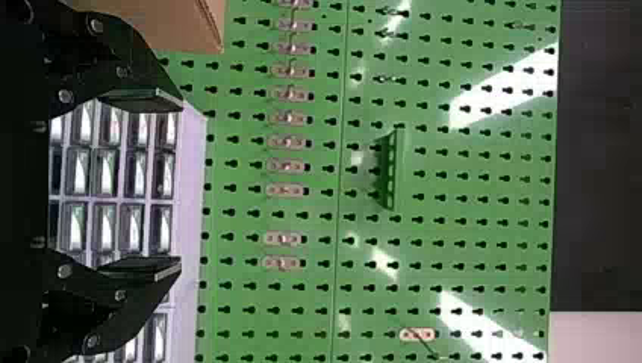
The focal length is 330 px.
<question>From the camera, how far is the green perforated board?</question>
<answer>~690mm.</answer>
